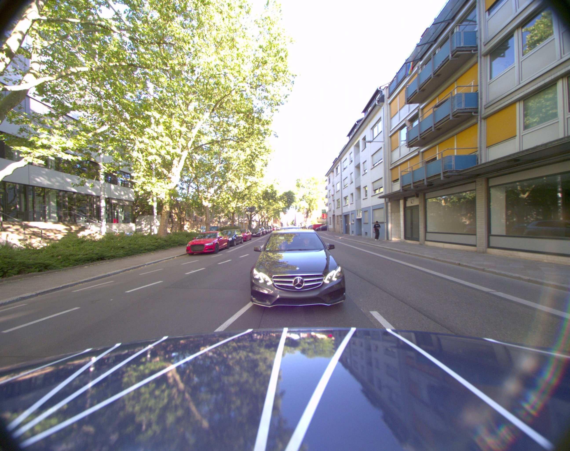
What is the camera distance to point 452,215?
1277 centimetres

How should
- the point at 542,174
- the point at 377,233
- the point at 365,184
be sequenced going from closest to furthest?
1. the point at 542,174
2. the point at 377,233
3. the point at 365,184

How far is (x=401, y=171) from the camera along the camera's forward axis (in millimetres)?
15475

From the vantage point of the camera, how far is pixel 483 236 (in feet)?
29.2

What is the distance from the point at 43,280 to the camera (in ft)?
22.7

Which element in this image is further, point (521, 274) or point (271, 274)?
point (521, 274)

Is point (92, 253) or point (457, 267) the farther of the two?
point (92, 253)

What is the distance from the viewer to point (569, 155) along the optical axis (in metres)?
6.16

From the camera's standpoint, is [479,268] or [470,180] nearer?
[479,268]

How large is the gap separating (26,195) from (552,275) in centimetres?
3235

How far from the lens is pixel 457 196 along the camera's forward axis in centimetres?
1041

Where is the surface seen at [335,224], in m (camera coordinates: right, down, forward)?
(9.77, -0.63, 40.00)

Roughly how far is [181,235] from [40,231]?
27.4 feet

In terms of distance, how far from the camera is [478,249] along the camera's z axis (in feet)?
30.1

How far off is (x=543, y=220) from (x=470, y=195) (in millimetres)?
7386

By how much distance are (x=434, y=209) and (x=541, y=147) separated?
20.0 ft

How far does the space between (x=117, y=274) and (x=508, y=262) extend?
15.2 meters

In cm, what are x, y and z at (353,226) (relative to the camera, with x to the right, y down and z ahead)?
(913, -21, 2704)

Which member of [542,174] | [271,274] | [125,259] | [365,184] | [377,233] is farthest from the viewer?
[365,184]

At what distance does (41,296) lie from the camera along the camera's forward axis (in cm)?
543

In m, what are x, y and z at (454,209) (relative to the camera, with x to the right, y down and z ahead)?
(10.70, -1.14, 12.75)

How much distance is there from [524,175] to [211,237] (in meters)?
16.5

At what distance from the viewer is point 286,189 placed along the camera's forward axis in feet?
171
